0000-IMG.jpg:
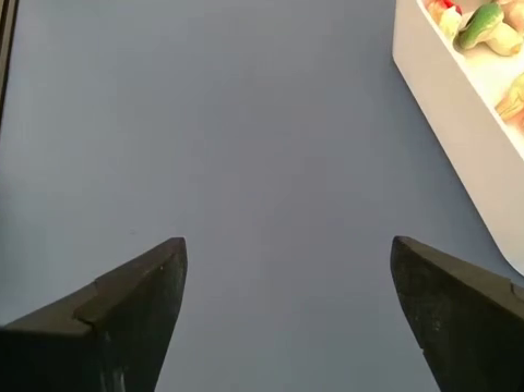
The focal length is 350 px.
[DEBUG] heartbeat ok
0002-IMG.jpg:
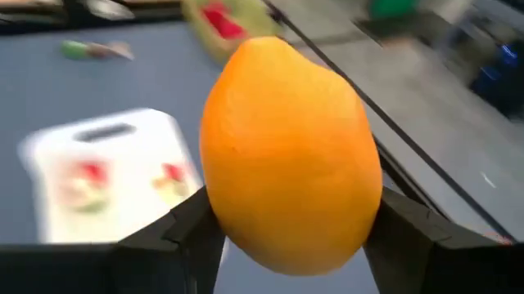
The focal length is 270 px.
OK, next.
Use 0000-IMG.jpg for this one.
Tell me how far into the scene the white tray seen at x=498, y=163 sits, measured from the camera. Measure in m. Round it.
Close to 0.15m.
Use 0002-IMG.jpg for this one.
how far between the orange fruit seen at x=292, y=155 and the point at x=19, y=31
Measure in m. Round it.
I get 0.63m.
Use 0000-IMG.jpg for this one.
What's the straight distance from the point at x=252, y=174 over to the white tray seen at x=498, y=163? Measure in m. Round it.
My estimate is 0.13m.
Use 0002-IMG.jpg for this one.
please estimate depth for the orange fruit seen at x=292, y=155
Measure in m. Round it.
It's about 0.07m away.
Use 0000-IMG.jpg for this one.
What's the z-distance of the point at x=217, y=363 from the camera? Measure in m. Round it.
I'd estimate 0.17m.
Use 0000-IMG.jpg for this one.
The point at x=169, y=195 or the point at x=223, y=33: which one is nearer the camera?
Pretty sure it's the point at x=169, y=195.
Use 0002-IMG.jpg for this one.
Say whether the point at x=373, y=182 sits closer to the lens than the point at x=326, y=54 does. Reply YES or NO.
YES
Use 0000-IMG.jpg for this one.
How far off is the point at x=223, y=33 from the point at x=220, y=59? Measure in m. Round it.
I'd say 0.03m.
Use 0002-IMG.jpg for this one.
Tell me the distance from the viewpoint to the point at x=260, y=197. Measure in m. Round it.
0.07m or so.
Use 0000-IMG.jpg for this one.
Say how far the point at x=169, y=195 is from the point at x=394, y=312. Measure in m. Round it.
That's roughly 0.14m.
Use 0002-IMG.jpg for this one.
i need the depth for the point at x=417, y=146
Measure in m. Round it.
I'd estimate 1.79m.
